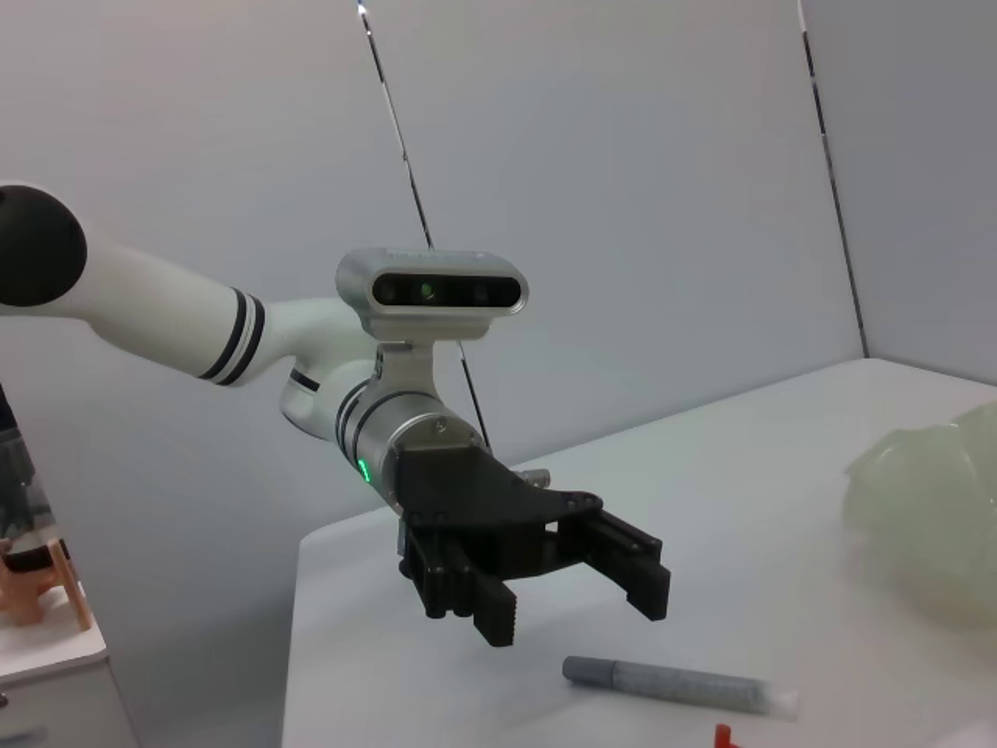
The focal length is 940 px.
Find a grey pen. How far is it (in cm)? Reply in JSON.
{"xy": [670, 684], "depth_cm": 47.0}
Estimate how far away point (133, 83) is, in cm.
81.5
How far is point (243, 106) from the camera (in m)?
0.834
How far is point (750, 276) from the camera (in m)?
0.940
